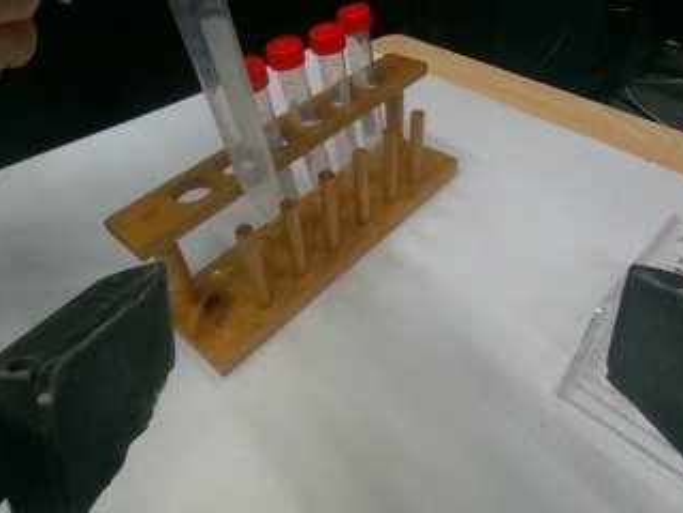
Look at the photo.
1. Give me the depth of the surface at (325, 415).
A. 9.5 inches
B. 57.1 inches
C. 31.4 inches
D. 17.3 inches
A.
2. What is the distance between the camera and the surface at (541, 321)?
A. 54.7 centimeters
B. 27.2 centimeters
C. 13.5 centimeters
B.
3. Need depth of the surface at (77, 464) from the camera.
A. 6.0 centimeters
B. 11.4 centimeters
A.
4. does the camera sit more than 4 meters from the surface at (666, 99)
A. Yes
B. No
B.
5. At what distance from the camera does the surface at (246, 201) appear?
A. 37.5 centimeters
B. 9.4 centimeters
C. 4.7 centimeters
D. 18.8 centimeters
A.
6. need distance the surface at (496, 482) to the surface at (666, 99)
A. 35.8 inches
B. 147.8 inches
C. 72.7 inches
C.
